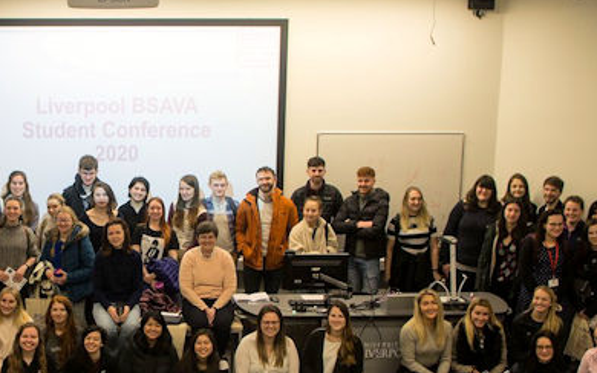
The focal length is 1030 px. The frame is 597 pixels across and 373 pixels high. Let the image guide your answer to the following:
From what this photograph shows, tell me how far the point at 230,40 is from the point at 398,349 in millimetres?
3603

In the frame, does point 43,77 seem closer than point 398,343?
No

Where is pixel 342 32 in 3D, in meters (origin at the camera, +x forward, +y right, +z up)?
(9.54, 0.40, 1.41)

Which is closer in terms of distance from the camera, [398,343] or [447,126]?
[398,343]

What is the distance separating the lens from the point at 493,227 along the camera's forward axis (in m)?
8.24

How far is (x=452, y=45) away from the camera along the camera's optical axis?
968cm

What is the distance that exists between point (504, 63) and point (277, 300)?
144 inches

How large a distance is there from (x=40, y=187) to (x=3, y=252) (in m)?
1.79

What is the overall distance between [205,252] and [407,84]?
329 centimetres

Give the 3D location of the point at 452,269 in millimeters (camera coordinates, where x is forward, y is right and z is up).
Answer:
(7198, 1073, -583)

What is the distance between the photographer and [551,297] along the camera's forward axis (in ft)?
22.3

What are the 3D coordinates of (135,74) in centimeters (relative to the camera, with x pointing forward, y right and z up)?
(939, -149, 102)

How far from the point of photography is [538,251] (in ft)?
25.6

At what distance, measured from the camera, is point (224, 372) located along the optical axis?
648 cm

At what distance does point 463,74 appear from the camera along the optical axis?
9.70 metres

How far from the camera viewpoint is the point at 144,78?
9.40 meters

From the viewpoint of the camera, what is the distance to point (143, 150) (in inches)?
372

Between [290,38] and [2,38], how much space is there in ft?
8.50

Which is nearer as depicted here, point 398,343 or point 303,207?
point 398,343

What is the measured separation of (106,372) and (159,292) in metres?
1.11

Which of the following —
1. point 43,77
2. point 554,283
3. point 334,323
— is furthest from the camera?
point 43,77

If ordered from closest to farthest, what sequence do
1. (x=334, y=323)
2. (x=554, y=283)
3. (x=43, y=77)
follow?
1. (x=334, y=323)
2. (x=554, y=283)
3. (x=43, y=77)

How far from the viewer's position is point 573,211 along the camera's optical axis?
8.03 m
